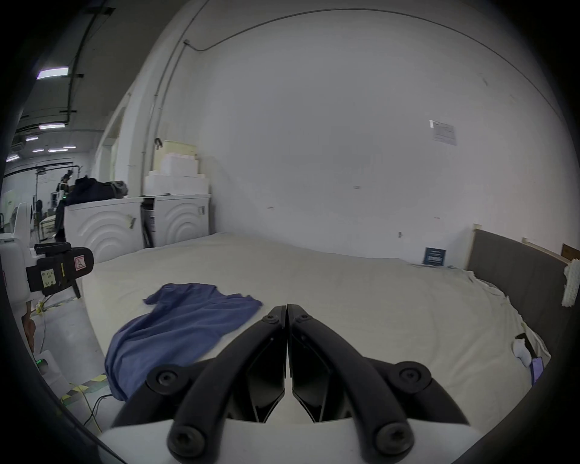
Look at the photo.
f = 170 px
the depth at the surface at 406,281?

roughly 69.2 cm

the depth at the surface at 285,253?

roughly 103.5 cm

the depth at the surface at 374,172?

roughly 102.7 cm

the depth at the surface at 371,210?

roughly 107.5 cm

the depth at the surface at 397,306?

roughly 50.7 cm

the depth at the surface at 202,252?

roughly 92.2 cm

